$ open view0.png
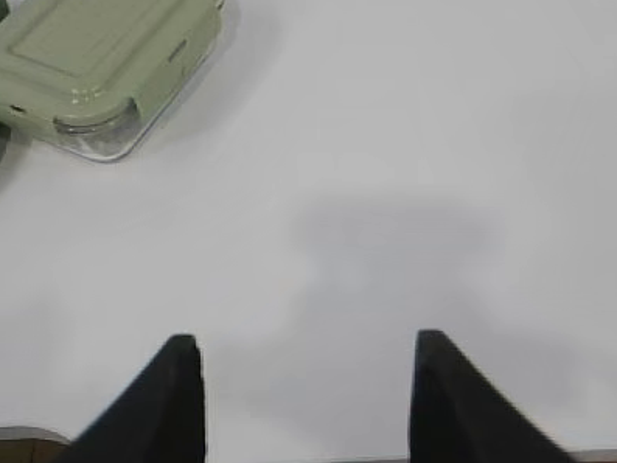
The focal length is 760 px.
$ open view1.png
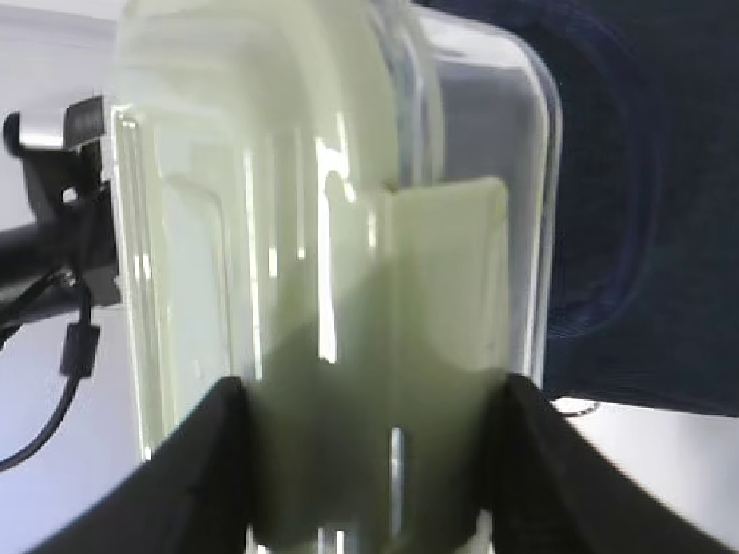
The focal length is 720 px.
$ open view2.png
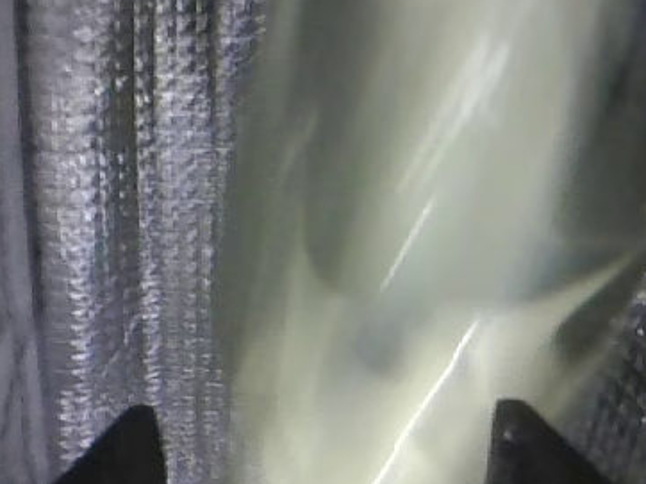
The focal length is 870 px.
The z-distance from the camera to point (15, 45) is 19.6 cm.
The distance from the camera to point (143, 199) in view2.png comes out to 19.7 cm.
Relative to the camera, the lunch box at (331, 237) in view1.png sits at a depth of 9.5 cm.
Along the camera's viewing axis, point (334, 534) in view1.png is 10.5 cm out.
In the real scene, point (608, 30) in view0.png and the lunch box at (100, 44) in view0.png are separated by 30.7 cm, point to point.
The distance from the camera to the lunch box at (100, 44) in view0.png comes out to 40.8 cm.
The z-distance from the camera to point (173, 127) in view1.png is 12.5 cm.
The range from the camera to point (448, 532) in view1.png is 10.7 cm.
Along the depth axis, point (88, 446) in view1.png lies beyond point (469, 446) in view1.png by 114.2 cm.
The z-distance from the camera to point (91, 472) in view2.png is 9.5 cm.
